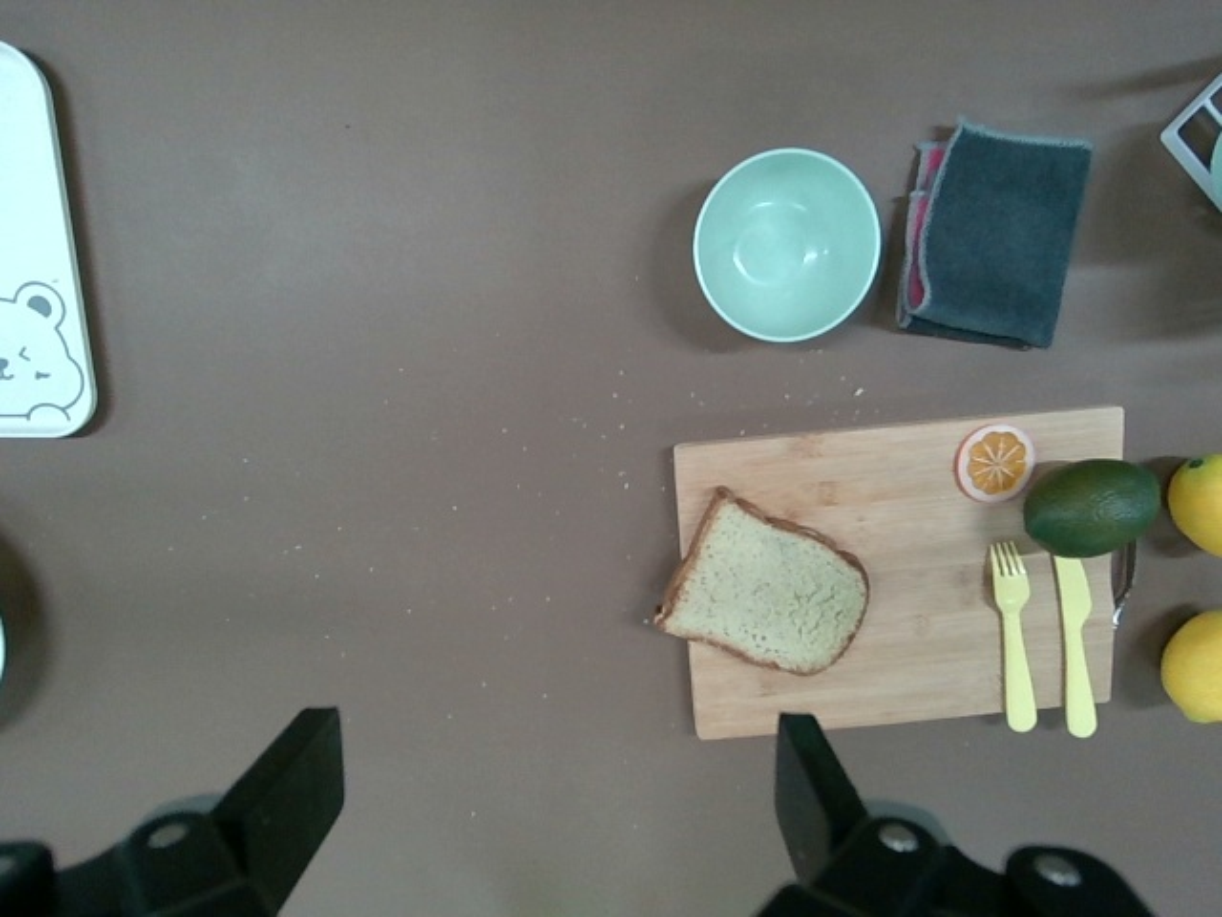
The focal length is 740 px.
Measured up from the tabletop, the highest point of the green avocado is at 8 cm.
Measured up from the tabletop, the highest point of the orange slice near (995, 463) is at 2 cm.
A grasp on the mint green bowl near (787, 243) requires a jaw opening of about 12 cm.
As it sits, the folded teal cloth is 4 cm tall.
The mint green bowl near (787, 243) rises 5 cm from the tabletop.
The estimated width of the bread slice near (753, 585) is 14 cm.
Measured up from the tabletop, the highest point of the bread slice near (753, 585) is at 3 cm.
